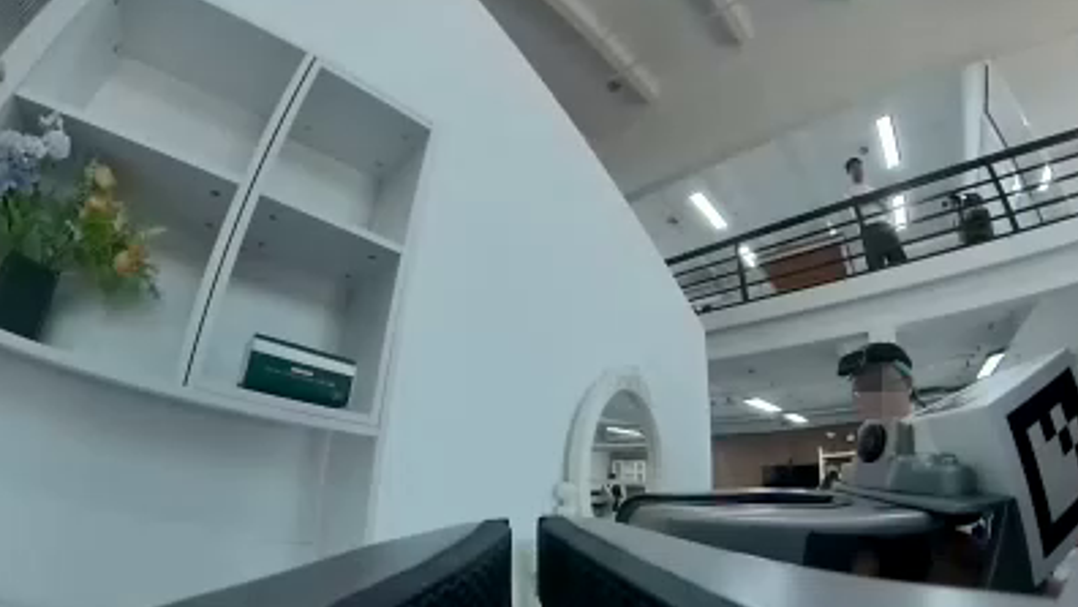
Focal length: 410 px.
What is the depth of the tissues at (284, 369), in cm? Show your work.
Actual span ≈ 15.9 cm
Opposite edges: (245, 360), (352, 385)
Span in pixels = √((352 - 245)² + (385 - 360)²) = 110 px
Distance from the camera = focal length × actual span / span in pixels = 410 × 15.9 / 110 = 59.3 cm
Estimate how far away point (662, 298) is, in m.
2.02
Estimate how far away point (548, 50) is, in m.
4.48
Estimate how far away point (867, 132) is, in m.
3.79
